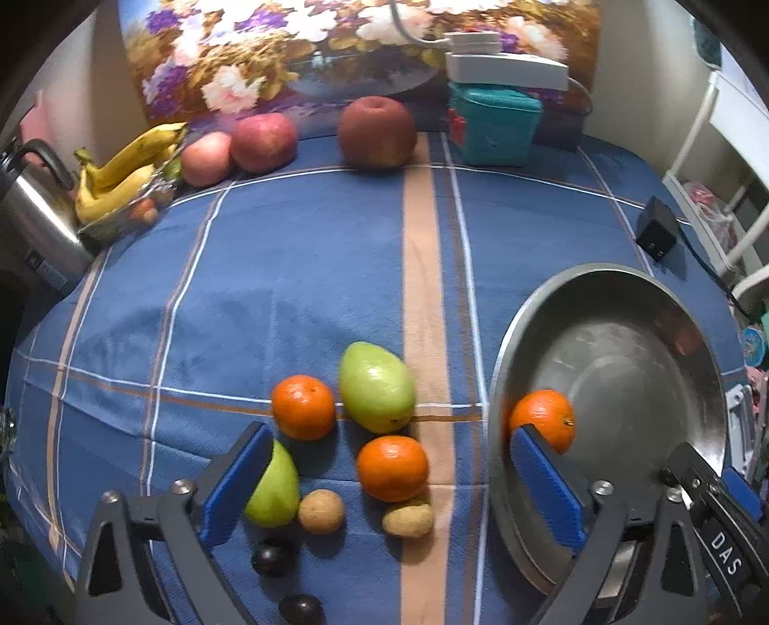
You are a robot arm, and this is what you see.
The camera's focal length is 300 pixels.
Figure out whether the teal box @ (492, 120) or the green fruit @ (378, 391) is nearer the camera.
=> The green fruit.
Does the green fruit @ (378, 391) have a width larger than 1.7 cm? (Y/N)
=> Y.
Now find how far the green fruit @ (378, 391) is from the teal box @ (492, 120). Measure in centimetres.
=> 25.2 cm.
